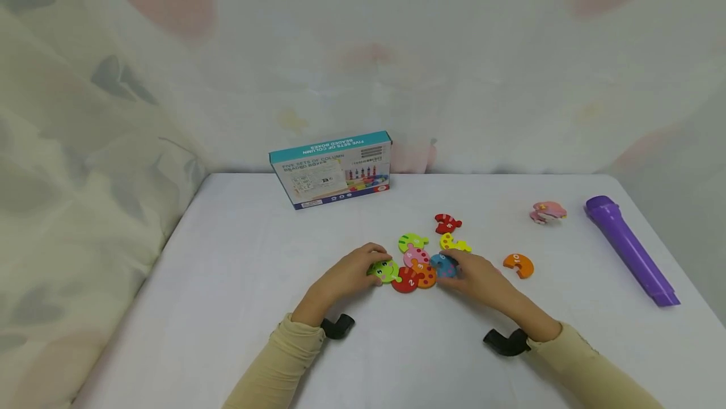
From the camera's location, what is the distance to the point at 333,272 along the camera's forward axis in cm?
43.1

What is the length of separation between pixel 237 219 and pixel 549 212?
2.165 ft

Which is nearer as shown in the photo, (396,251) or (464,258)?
(464,258)

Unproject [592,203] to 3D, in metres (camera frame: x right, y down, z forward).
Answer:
(0.465, -0.001, 0.556)

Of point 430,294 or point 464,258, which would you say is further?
point 430,294

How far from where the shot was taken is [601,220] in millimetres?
536

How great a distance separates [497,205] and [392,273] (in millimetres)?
305

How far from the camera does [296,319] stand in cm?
38.3

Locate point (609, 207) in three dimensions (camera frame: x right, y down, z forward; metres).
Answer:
(0.478, 0.008, 0.532)

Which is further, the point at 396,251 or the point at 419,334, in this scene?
the point at 396,251

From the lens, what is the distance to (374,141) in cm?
50.2

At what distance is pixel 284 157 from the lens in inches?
18.91

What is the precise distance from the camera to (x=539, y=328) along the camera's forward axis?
0.34 m

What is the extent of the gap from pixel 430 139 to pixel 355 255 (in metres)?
0.34

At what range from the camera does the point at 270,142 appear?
59.9 centimetres

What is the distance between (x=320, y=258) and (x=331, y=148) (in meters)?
0.25

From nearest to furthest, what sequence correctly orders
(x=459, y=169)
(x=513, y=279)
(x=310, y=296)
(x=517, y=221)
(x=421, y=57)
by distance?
(x=310, y=296) → (x=421, y=57) → (x=513, y=279) → (x=517, y=221) → (x=459, y=169)

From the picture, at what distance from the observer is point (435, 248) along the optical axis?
0.53 metres

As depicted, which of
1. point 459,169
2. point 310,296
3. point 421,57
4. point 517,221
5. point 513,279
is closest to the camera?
point 310,296

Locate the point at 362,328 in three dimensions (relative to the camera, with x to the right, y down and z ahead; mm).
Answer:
(-14, 225, 438)

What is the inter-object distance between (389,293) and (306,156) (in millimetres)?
312

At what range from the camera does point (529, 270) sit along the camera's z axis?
0.49 metres

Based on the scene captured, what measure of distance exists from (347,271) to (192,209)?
1.451 ft
